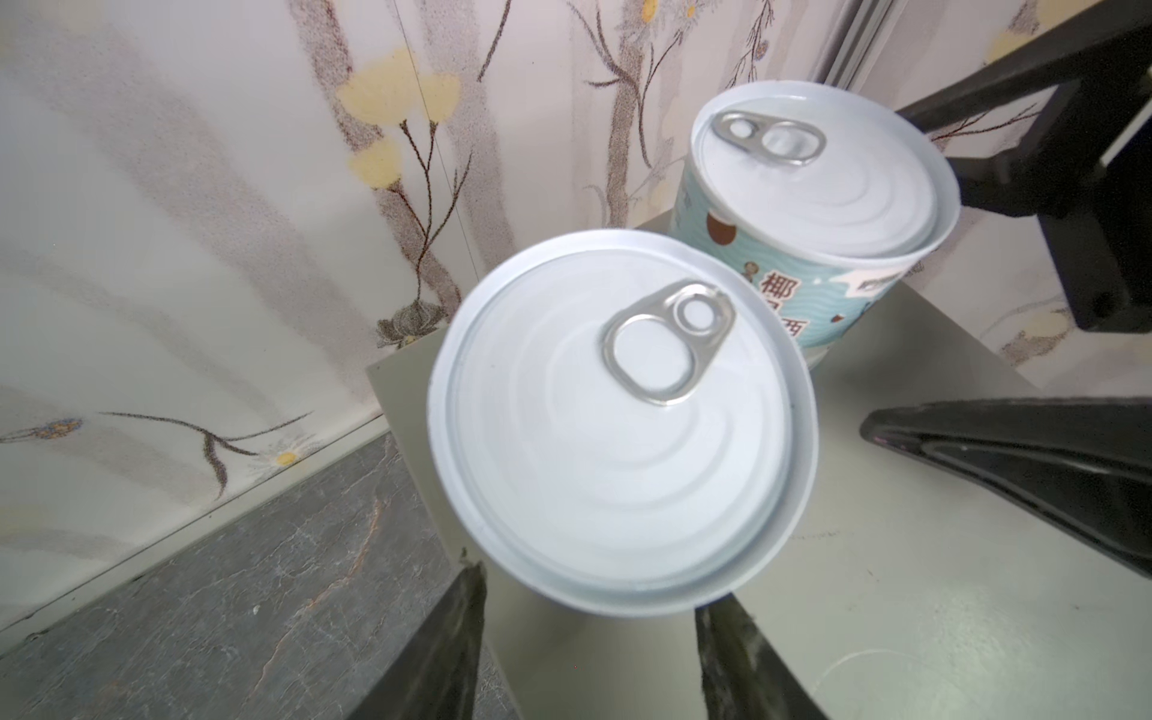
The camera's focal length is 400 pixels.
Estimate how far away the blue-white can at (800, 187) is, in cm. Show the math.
True size ≈ 7.4 cm
Opposite edges: (710, 101), (897, 279)
Size in pixels = √((897 - 710)² + (279 - 101)²) = 258 px
Distance = focal length × true size / size in pixels = 400 × 7.4 / 258 = 11.5 cm
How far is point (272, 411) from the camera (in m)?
0.432
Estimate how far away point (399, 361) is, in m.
0.151
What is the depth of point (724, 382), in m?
0.091
